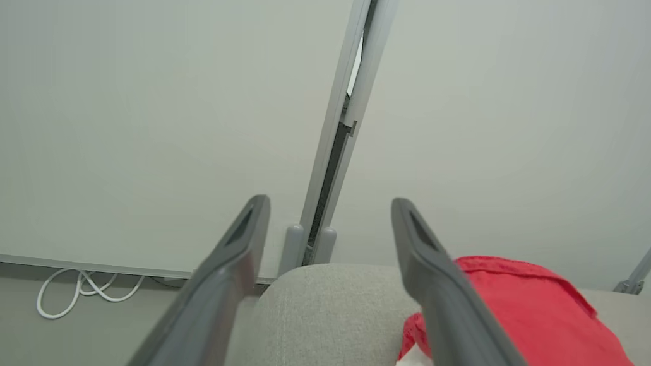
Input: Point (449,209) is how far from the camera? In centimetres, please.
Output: 76.5 cm
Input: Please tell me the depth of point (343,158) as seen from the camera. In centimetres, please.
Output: 67.1 cm
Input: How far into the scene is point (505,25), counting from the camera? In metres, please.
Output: 0.596 m
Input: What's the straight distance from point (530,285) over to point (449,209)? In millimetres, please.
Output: 548 mm
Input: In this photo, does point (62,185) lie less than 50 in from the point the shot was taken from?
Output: yes
